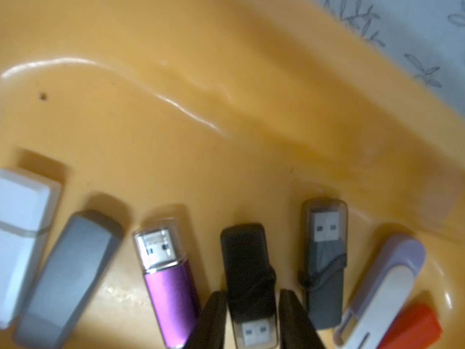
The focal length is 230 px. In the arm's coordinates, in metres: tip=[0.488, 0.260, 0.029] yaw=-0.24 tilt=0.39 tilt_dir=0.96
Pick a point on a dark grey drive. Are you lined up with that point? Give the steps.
Dark grey drive: at (324, 269)
Going straight down, the gripper lands at: (253, 302)
Error right in the image ≈ 0.031 m
Error up in the image ≈ 0.013 m
Image right, in the arm's axes = (cos(yaw), sin(yaw)) = (cos(-0.24), sin(-0.24)) = (0.971, -0.238)
Image up, in the arm's axes = (-sin(yaw), cos(yaw)) = (0.238, 0.971)
Move = error right · image right + error up · image up = 0.031 · (0.971, -0.238) + 0.013 · (0.238, 0.971) = (0.033, 0.005) m
New position = tip + move = (0.488, 0.260) + (0.033, 0.005) = (0.521, 0.265) m
Distance to move = √(0.033² + 0.005²) = 0.033 m
Lined up (within 0.02 m)? 0.033 ≥ 0.02, so no
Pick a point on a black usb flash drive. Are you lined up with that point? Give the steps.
Black usb flash drive: at (249, 275)
Going straight down, the gripper lands at: (253, 302)
Error right in the image ≈ -0.002 m
Error up in the image ≈ 0.012 m
Image right, in the arm's axes = (cos(yaw), sin(yaw)) = (cos(-0.24), sin(-0.24)) = (0.971, -0.238)
Image up, in the arm's axes = (-sin(yaw), cos(yaw)) = (0.238, 0.971)
Move = error right · image right + error up · image up = -0.002 · (0.971, -0.238) + 0.012 · (0.238, 0.971) = (0.001, 0.012) m
New position = tip + move = (0.488, 0.260) + (0.001, 0.012) = (0.489, 0.272) m
Distance to move = √(0.001² + 0.012²) = 0.012 m
Lined up (within 0.02 m)? 0.012 < 0.02, so yes
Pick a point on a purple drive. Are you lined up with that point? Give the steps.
Purple drive: at (170, 294)
Going straight down, the gripper lands at: (253, 302)
Error right in the image ≈ -0.033 m
Error up in the image ≈ 0.006 m
Image right, in the arm's axes = (cos(yaw), sin(yaw)) = (cos(-0.24), sin(-0.24)) = (0.971, -0.238)
Image up, in the arm's axes = (-sin(yaw), cos(yaw)) = (0.238, 0.971)
Move = error right · image right + error up · image up = -0.033 · (0.971, -0.238) + 0.006 · (0.238, 0.971) = (-0.031, 0.014) m
New position = tip + move = (0.488, 0.260) + (-0.031, 0.014) = (0.457, 0.274) m
Distance to move = √((-0.031)² + 0.014²) = 0.034 m
Lined up (within 0.02 m)? 0.034 ≥ 0.02, so no
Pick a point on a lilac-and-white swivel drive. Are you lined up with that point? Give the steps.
Lilac-and-white swivel drive: at (383, 297)
Going straight down, the gripper lands at: (253, 302)
Error right in the image ≈ 0.058 m
Error up in the image ≈ -0.001 m
Image right, in the arm's axes = (cos(yaw), sin(yaw)) = (cos(-0.24), sin(-0.24)) = (0.971, -0.238)
Image up, in the arm's axes = (-sin(yaw), cos(yaw)) = (0.238, 0.971)
Move = error right · image right + error up · image up = 0.058 · (0.971, -0.238) + (-0.001) · (0.238, 0.971) = (0.056, -0.015) m
New position = tip + move = (0.488, 0.260) + (0.056, -0.015) = (0.544, 0.245) m
Distance to move = √(0.056² + (-0.015)²) = 0.058 m
Lined up (within 0.02 m)? 0.058 ≥ 0.02, so no
